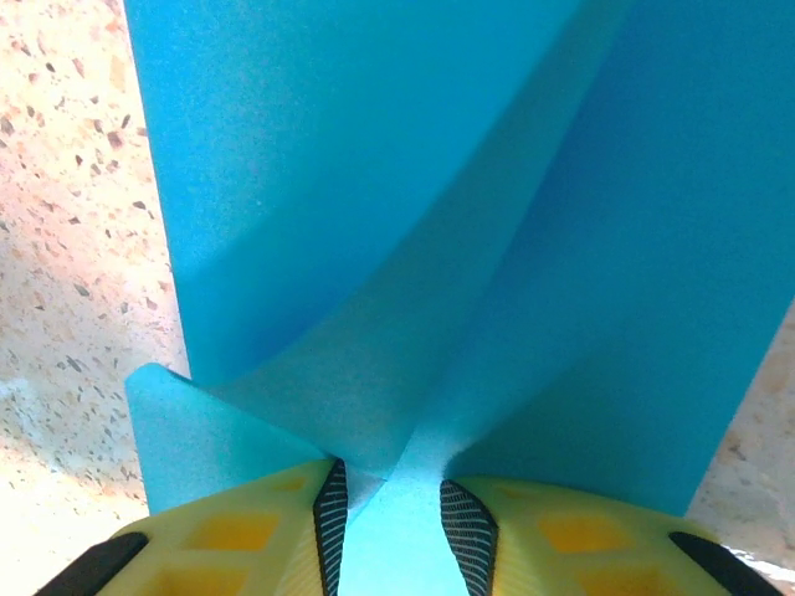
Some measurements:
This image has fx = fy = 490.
The paper located at 435,186, left or right of the fingertips, and how much? Answer: Right: 0.3 cm
